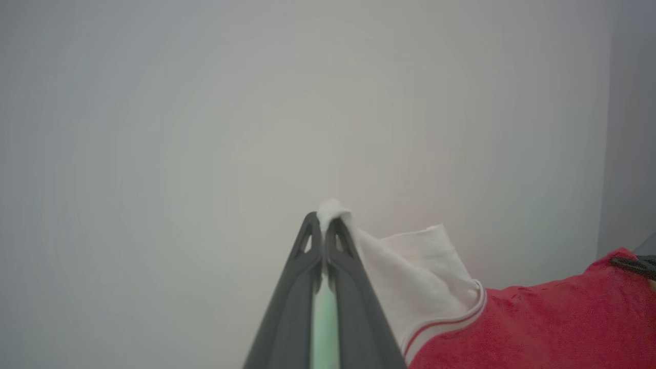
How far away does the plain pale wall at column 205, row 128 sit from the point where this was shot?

Approx. 25.1 cm.

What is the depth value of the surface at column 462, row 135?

Approx. 23.9 cm.

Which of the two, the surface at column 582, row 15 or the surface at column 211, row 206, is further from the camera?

The surface at column 582, row 15.

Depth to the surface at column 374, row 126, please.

Approx. 24.8 cm.

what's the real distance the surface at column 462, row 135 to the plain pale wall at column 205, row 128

Approx. 25.0 cm.

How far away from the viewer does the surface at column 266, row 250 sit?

Approx. 20.9 cm.

